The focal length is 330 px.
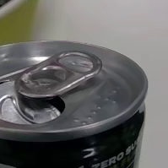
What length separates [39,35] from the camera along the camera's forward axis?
1.597 feet

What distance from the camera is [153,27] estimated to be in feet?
1.71

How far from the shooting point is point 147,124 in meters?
0.47

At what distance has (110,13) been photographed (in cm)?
51.7

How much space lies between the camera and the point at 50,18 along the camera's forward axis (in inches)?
19.64

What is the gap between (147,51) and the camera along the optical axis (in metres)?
0.51

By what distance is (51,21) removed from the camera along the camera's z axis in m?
0.50

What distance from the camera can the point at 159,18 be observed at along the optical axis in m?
0.53
